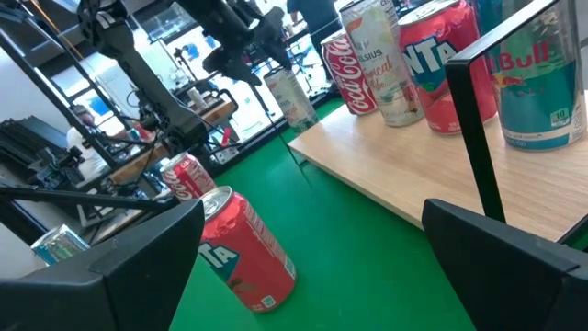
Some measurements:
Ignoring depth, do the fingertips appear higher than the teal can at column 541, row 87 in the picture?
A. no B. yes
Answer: A
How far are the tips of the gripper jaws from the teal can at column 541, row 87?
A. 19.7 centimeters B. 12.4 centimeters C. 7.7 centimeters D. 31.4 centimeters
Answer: A
